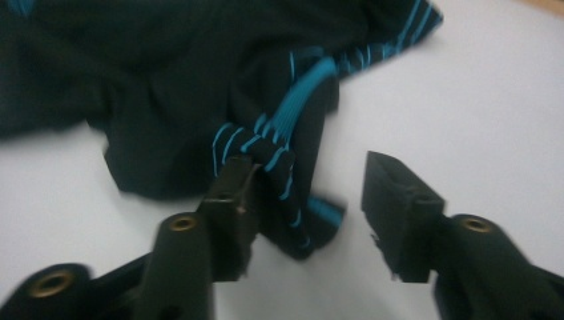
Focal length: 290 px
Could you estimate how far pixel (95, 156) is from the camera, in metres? 0.187 m
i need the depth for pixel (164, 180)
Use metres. 0.156 m
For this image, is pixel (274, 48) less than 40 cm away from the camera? yes
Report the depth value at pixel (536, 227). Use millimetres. 170 mm
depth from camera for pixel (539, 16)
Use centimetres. 30.7 cm
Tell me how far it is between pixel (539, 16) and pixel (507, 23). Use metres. 0.043 m
